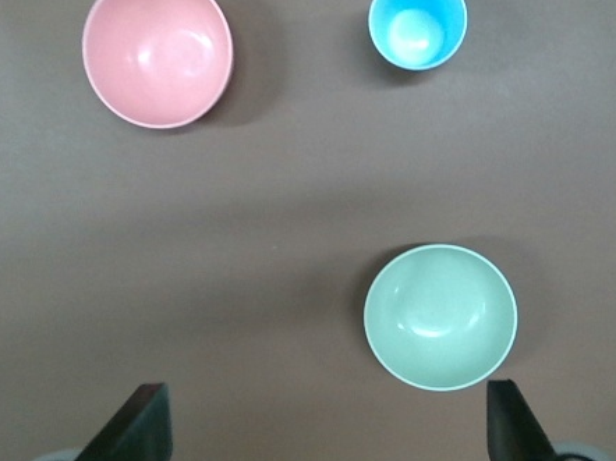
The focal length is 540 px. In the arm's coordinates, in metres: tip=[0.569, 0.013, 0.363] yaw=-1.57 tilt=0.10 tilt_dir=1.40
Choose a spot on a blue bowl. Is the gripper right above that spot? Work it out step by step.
Blue bowl: pixel (416, 11)
Spot straight below the gripper: (388, 215)
Error right in the image ≈ 0.027 m
Error up in the image ≈ 0.190 m
Image right, in the arm's axes = (cos(yaw), sin(yaw)) = (cos(-1.57), sin(-1.57)) = (0.001, -1.000)
Image up, in the arm's axes = (-sin(yaw), cos(yaw)) = (1.000, 0.001)
Move = error right × image right + error up × image up = 0.027 × (0.001, -1.000) + 0.190 × (1.000, 0.001) = (0.190, -0.027) m
Goal = tip + move = (0.569, 0.013) + (0.190, -0.027) = (0.759, -0.014) m
Distance to move = √(0.190² + (-0.027)²) = 0.192 m
Lined up (within 0.02 m)? 0.192 ≥ 0.02, so no
